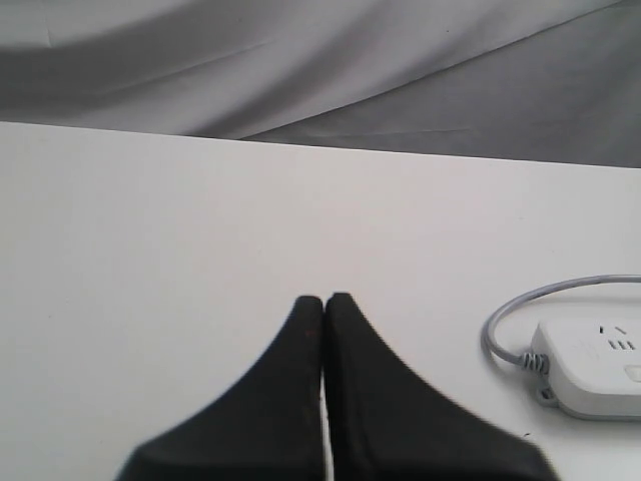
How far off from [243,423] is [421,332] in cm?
32.7

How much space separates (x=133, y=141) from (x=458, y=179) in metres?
0.423

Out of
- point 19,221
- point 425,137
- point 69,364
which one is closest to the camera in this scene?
point 69,364

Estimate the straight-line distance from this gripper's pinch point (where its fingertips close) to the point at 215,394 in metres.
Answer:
0.229

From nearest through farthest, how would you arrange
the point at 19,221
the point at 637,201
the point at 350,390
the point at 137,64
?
the point at 350,390 < the point at 19,221 < the point at 637,201 < the point at 137,64

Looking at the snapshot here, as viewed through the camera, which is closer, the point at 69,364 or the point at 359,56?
the point at 69,364

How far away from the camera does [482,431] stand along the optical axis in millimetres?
62

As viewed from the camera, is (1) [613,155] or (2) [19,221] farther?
(1) [613,155]

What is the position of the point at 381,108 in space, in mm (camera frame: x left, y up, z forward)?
(-141, 247, 1112)

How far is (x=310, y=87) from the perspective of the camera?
108.4cm

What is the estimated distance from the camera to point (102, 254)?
17.63 inches

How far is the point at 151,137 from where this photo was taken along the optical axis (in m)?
0.675

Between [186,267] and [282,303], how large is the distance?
0.098 metres

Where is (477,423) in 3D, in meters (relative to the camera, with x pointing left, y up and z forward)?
(-0.021, -0.027, 0.065)

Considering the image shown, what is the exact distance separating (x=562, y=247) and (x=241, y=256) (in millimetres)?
304

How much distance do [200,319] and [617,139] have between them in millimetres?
1135

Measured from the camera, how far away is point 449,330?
37.6cm

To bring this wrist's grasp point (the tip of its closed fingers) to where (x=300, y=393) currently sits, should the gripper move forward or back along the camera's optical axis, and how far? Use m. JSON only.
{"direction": "back", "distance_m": 0.046}

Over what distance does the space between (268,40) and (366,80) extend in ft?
0.733

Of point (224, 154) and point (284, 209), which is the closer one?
point (284, 209)

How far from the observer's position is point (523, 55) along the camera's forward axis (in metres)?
1.056

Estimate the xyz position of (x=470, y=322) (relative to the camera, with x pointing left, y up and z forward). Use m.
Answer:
(-0.118, -0.081, 0.385)

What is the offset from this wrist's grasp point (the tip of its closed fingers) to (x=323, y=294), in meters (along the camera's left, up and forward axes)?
(-0.002, -0.031, 0.289)

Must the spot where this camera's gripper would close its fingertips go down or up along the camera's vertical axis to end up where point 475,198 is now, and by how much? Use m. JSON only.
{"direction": "up", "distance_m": 0.053}

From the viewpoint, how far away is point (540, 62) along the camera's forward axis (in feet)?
3.493

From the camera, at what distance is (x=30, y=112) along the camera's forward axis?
1.088 m

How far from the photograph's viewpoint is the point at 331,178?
23.07 inches
